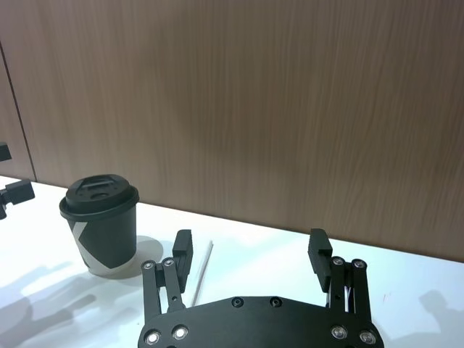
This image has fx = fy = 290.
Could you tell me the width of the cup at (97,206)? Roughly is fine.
7 cm
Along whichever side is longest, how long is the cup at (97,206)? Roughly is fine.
12 cm
